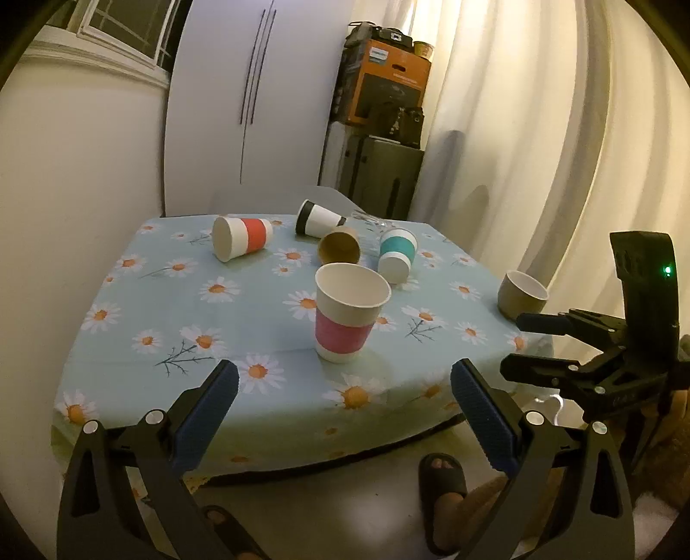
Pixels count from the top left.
farther one between the brown cup at pixel <340, 247> and the table at pixel <142, 379>: brown cup
front-most of the spot at <206, 135>, the olive cup at pixel <521, 295>: olive cup at pixel <521, 295>
the black-and-white cup at pixel <317, 219> vs the teal-banded cup at pixel <397, 254> farther: black-and-white cup
the red-banded cup at pixel <242, 237> compared to the pink-banded paper cup at pixel <347, 312>, nearer: pink-banded paper cup
more distant of the spot at <305, 207> / the spot at <216, 184>: spot at <216, 184>
the spot at <497, 377> distance from lens (inches): 14.2
the spot at <285, 255> distance from viewpoint (inches): 18.2
the spot at <381, 262> range from camera (inches): 17.0
